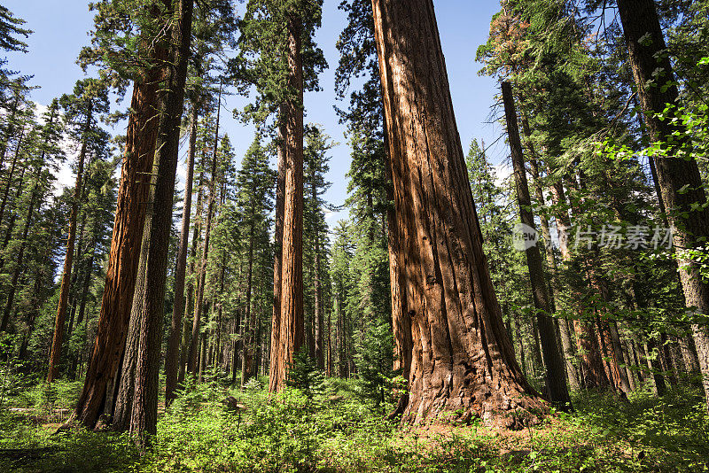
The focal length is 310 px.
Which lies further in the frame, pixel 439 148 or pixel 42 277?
pixel 42 277

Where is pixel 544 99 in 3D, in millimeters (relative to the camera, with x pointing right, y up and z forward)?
(8494, 6118, 14031)

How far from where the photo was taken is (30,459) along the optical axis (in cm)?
421

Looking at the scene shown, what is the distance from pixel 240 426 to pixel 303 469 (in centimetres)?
272

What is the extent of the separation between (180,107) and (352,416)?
6306mm

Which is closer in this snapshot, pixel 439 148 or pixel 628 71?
pixel 439 148

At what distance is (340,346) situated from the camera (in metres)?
43.8

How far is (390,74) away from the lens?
5.00 m

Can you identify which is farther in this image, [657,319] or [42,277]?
[42,277]

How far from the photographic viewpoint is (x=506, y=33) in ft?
41.2

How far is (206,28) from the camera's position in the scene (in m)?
7.30

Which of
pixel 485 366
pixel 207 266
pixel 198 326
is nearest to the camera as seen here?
pixel 485 366

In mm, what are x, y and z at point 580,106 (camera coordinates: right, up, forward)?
(9242, 5320, 12867)

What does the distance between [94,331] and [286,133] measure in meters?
40.6

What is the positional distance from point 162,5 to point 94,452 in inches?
288

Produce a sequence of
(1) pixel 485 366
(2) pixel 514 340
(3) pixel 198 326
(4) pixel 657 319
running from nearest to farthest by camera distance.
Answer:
(4) pixel 657 319 < (1) pixel 485 366 < (3) pixel 198 326 < (2) pixel 514 340

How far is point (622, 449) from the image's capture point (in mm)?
2986

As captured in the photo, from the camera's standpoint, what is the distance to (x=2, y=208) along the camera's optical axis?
1966 centimetres

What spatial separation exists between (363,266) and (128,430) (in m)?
18.3

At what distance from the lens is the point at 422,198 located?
4332mm

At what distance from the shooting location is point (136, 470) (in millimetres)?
3760

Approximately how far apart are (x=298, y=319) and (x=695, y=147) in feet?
28.4

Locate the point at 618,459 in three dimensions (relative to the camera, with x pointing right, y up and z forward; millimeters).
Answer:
(2322, -1963, 2766)
